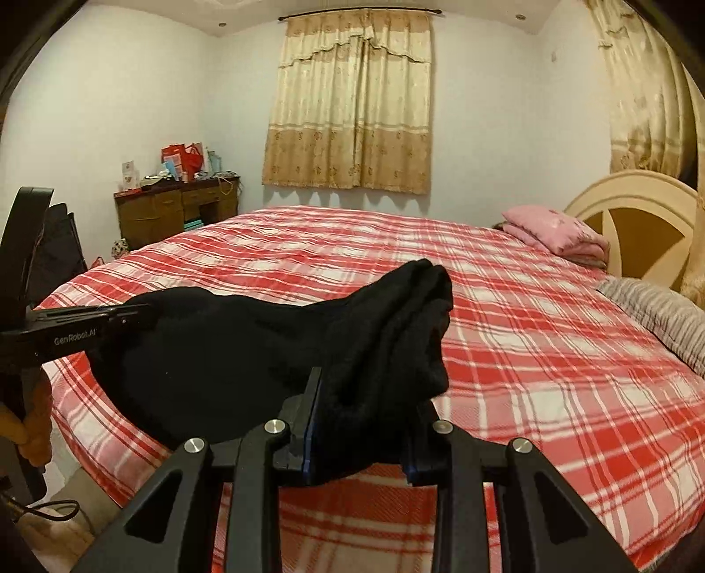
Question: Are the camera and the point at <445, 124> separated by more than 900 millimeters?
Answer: Yes

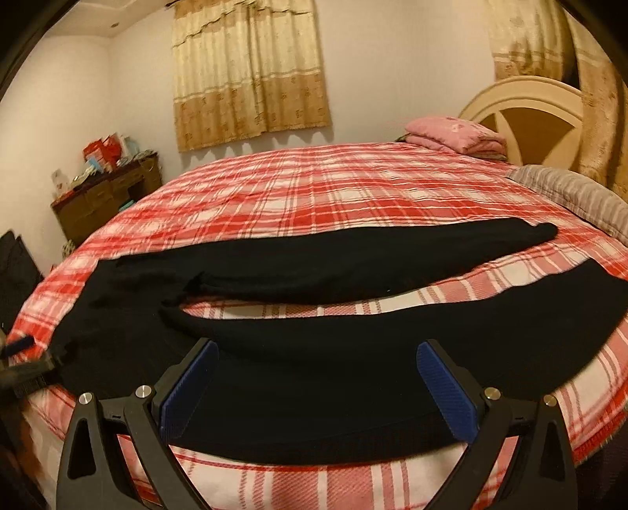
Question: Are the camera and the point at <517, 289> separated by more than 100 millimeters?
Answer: Yes

